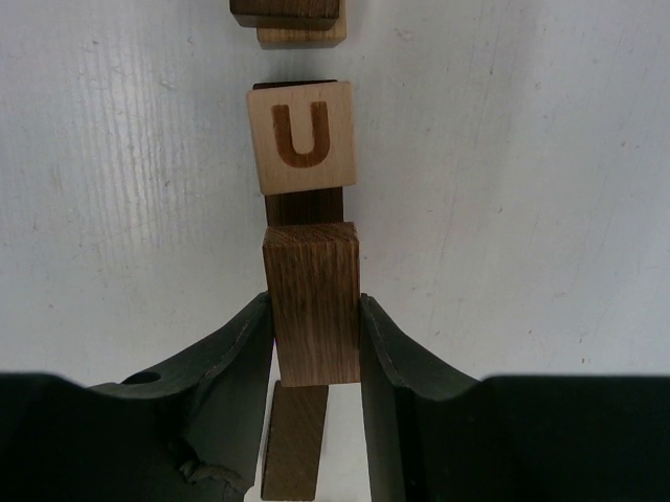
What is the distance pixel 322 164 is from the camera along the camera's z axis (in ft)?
0.398

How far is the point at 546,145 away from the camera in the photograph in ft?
0.625

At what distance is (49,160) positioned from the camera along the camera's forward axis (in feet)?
0.545

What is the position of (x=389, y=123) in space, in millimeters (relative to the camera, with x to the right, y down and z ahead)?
(24, -58, 178)

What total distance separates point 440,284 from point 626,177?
0.106 meters

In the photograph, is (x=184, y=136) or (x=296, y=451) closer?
(x=184, y=136)

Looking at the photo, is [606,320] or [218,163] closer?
[218,163]

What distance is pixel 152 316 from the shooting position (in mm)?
198

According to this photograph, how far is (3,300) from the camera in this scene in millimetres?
186

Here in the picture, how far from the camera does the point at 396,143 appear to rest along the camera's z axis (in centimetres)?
18.2

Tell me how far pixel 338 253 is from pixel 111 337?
139mm

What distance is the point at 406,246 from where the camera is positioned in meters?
0.201

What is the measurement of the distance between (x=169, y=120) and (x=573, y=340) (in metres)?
0.243

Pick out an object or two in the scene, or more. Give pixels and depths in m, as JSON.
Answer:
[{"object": "dark block", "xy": [311, 298], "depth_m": 0.133}]

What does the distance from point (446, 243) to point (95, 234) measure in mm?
163

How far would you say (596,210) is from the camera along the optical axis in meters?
0.207

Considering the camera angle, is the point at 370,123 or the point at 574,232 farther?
the point at 574,232

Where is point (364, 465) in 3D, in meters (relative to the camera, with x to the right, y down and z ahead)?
(0.018, 0.131, 0.255)
